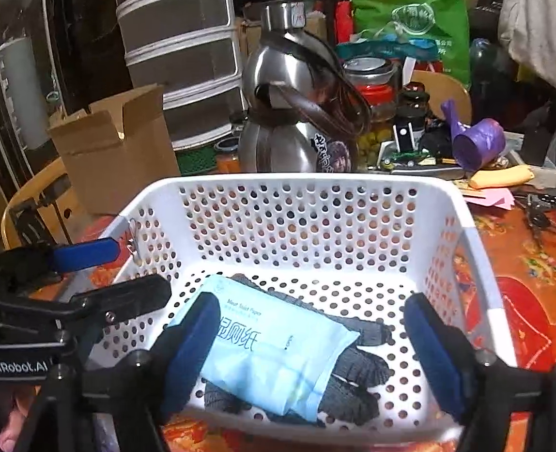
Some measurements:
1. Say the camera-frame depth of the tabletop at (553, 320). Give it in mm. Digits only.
206
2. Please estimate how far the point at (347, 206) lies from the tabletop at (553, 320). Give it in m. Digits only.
0.271
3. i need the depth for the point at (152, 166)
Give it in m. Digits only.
0.465
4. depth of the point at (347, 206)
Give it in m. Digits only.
0.271
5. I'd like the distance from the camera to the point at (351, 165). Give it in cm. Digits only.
36.2
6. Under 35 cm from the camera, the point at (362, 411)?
yep
